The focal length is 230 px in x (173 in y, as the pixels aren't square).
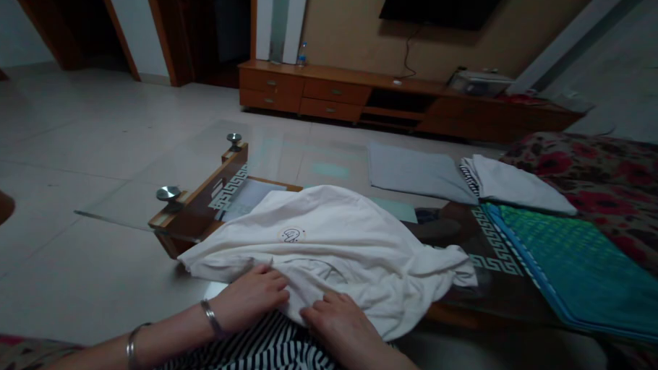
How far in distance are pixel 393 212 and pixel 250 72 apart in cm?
168.9

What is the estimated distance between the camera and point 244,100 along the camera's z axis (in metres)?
1.705

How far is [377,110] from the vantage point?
189.3 centimetres

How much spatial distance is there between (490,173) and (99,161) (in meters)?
1.793

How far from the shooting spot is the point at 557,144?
107.6 cm

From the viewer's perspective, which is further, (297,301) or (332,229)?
(332,229)

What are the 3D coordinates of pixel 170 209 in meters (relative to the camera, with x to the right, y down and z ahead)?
(-0.408, 0.086, 0.536)

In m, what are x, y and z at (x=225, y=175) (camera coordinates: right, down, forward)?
(-0.386, -0.048, 0.793)

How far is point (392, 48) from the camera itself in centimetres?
178.5

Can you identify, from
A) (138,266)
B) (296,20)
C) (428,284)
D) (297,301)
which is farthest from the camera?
(296,20)

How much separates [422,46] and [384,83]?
46.3 cm

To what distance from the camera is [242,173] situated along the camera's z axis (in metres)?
0.614

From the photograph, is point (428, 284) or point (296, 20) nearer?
point (428, 284)

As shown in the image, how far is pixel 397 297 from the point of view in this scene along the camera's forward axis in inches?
16.45

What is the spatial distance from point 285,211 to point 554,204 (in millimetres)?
737

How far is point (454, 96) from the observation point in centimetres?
188.9

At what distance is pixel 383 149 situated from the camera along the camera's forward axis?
2.788ft

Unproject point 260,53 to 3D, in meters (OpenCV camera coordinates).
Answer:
(-0.578, -1.503, 1.751)

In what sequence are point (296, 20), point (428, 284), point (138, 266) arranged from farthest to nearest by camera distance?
1. point (296, 20)
2. point (138, 266)
3. point (428, 284)

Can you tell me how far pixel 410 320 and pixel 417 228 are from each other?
55.0 centimetres

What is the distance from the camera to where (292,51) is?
1.744 metres

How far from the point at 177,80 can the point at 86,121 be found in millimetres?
1111
